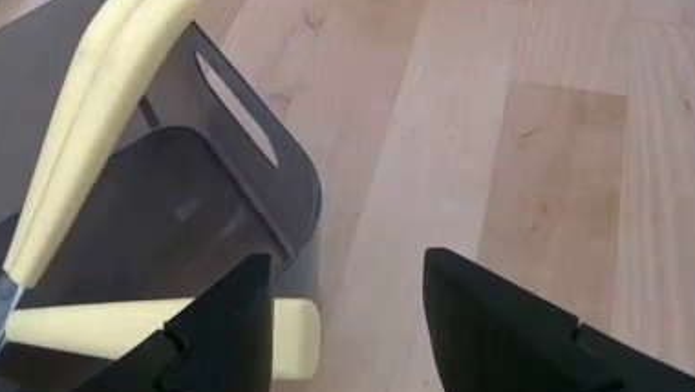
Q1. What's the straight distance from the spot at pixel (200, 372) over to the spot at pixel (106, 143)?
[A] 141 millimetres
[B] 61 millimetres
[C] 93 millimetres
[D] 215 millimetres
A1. A

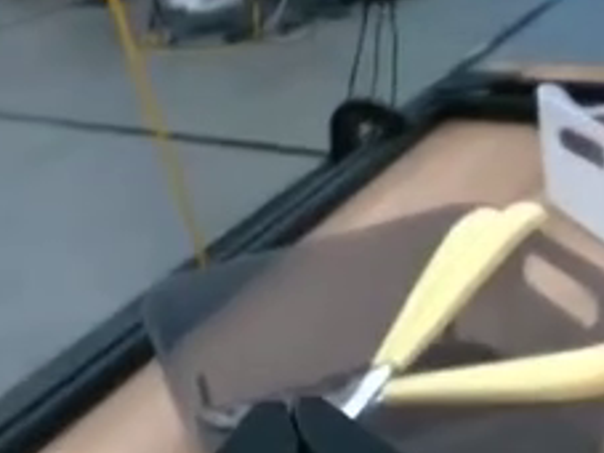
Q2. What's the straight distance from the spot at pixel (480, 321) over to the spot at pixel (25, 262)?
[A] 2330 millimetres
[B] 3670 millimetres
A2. A

